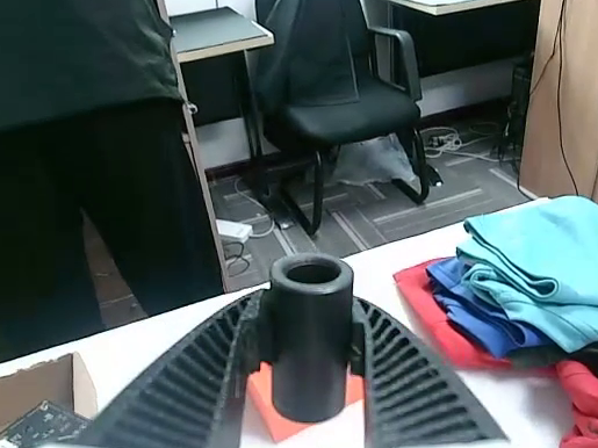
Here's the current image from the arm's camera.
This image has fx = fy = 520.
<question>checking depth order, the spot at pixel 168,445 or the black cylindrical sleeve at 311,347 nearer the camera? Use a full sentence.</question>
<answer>Of the spot at pixel 168,445 and the black cylindrical sleeve at 311,347, the one in front from the camera's view is the spot at pixel 168,445.</answer>
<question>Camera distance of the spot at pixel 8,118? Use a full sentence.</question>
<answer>The spot at pixel 8,118 appears at a camera distance of 694 millimetres.</answer>
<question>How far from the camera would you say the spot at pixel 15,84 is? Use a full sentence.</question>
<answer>In this image, the depth of the spot at pixel 15,84 is roughly 684 millimetres.</answer>
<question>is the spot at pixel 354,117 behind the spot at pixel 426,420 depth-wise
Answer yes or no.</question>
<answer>yes</answer>
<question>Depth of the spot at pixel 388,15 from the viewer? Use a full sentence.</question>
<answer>From the look of it, the spot at pixel 388,15 is 1899 millimetres from the camera.</answer>
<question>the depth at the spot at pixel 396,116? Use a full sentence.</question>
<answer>From the viewpoint of this photo, the spot at pixel 396,116 is 1627 millimetres away.</answer>
